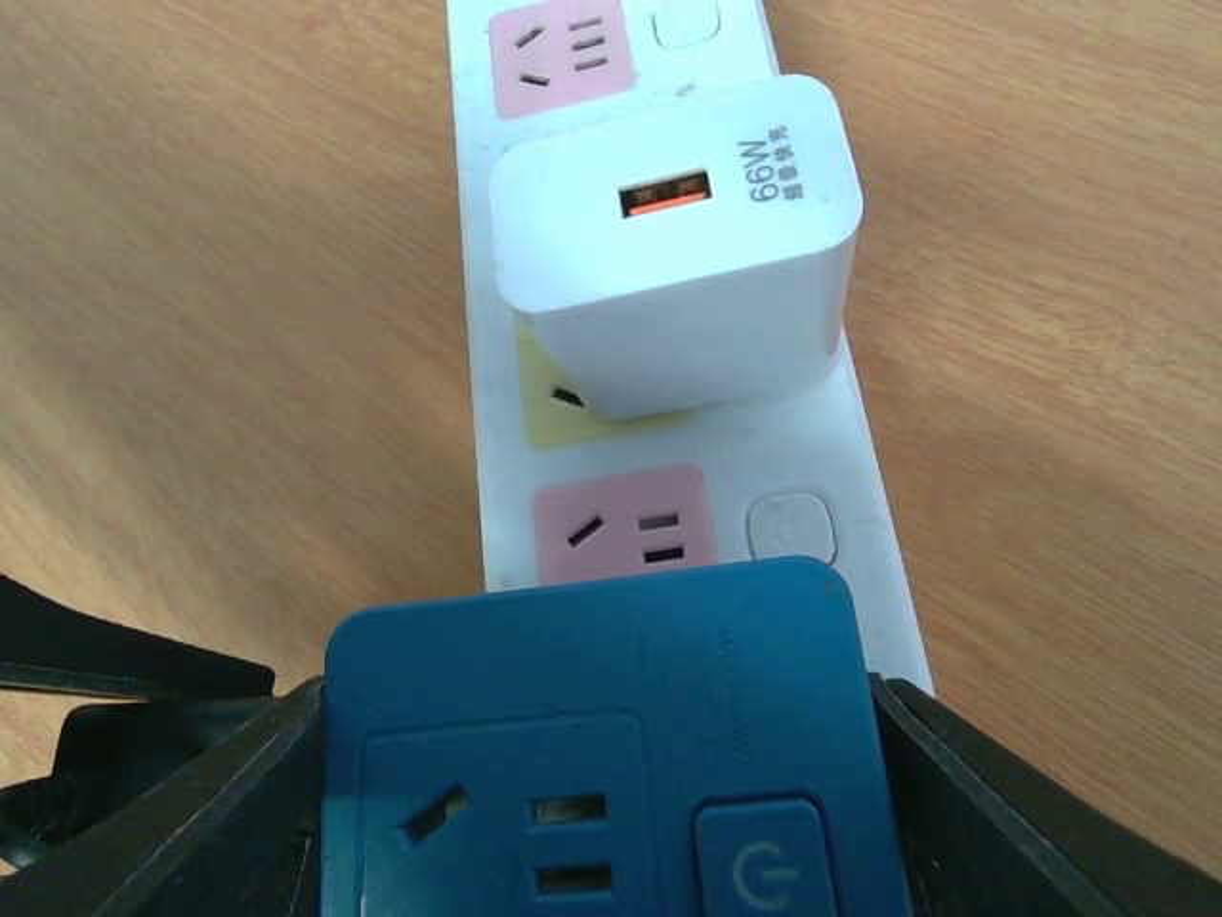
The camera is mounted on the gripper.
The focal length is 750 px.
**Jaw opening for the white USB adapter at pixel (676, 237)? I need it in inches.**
Roughly 1.9 inches

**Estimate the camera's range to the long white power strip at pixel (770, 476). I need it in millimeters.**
Roughly 138 millimeters

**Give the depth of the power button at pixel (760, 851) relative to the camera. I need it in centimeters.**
Roughly 7.0 centimeters

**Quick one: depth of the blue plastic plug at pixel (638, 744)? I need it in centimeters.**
Roughly 7.5 centimeters

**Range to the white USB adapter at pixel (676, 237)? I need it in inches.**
Roughly 3.9 inches

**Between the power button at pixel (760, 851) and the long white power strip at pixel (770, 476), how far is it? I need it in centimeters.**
Roughly 7.7 centimeters

